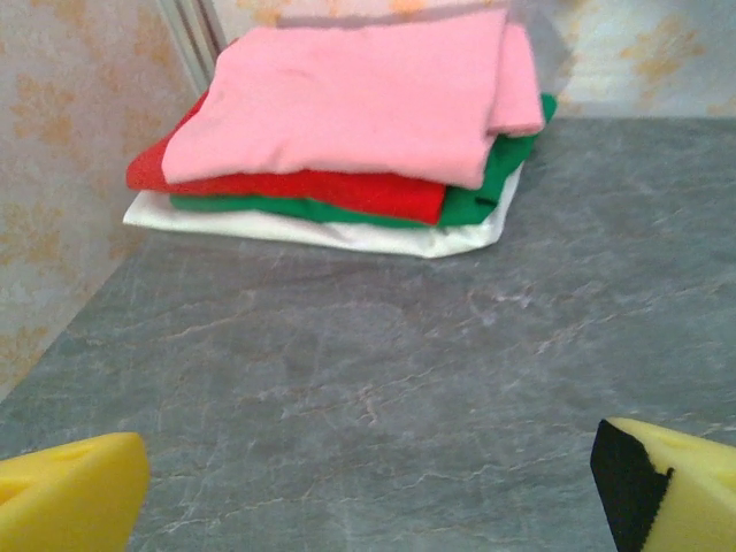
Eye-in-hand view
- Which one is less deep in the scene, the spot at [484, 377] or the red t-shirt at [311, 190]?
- the spot at [484, 377]
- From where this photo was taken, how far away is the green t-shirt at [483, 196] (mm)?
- 289 millimeters
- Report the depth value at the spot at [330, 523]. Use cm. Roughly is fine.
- 20 centimeters
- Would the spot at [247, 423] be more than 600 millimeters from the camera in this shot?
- no
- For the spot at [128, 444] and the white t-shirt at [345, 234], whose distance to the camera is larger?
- the white t-shirt at [345, 234]
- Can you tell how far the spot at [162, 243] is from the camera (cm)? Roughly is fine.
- 36 centimeters
